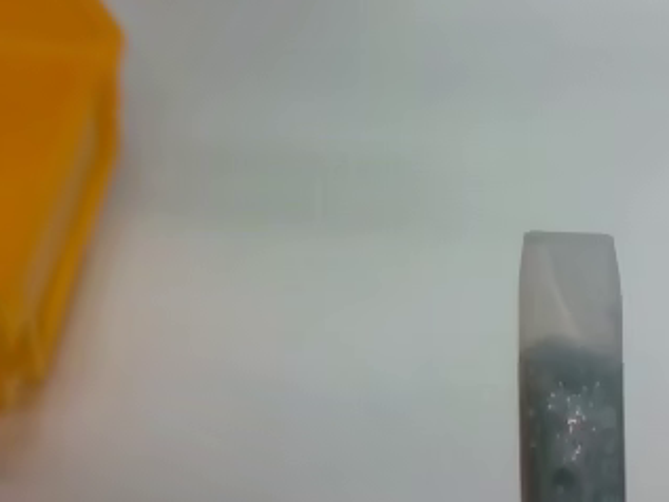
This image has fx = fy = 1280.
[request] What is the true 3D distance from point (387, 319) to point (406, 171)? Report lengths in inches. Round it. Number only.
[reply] 3
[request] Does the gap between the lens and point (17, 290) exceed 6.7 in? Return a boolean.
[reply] true
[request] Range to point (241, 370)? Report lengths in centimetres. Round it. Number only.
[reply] 39
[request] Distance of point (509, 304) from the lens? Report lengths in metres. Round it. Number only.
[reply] 0.42
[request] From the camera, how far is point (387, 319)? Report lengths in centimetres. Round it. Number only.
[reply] 41
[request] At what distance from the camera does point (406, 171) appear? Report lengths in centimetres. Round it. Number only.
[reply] 47
